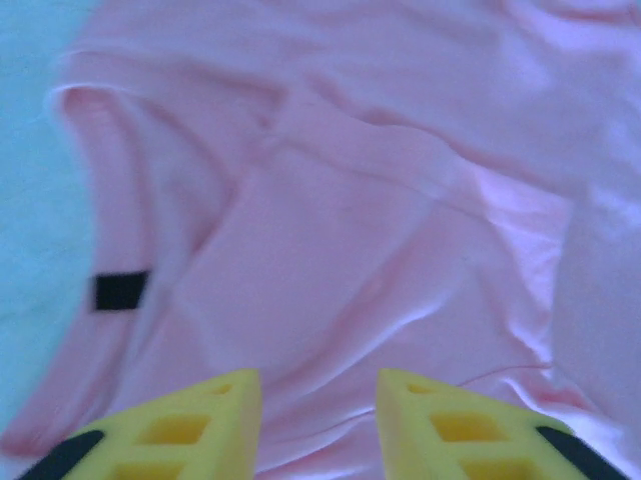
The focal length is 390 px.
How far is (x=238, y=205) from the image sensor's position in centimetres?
18.0

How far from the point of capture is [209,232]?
178 millimetres

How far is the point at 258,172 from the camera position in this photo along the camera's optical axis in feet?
0.597

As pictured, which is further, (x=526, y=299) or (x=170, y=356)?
(x=526, y=299)

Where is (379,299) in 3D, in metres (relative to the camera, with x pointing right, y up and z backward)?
(0.031, -0.028, -0.189)

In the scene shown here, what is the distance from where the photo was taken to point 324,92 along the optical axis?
188mm

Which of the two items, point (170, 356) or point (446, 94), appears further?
point (446, 94)

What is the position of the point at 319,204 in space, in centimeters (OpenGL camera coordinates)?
(0.2, 1.7, -18.6)

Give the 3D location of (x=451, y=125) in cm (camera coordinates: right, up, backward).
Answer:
(6.9, 5.9, -19.8)

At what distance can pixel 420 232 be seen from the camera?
19.4 cm

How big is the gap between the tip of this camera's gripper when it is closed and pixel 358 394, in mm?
103

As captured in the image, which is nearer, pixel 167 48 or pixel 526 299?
pixel 167 48

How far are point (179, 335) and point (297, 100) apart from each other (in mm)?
121

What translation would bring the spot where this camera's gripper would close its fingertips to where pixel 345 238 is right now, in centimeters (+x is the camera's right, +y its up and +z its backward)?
(1.4, 3.7, -9.5)

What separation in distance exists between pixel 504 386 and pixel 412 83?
160 mm

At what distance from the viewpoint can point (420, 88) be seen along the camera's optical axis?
0.196 m

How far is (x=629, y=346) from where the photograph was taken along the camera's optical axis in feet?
0.691

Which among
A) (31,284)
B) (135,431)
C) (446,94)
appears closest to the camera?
(135,431)

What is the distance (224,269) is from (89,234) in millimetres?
60

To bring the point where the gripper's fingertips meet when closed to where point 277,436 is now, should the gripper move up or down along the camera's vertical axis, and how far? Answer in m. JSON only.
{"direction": "down", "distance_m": 0.055}

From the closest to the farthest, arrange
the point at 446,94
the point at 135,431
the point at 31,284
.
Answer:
the point at 135,431
the point at 31,284
the point at 446,94

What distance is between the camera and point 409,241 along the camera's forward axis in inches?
7.58

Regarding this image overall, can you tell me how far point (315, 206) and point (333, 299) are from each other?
1.76 inches

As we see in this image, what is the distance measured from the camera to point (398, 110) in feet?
0.635

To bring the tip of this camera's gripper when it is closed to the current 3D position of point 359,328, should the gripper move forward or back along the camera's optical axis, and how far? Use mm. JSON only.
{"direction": "forward", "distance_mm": 95}

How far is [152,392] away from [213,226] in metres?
0.078

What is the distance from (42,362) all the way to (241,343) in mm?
84
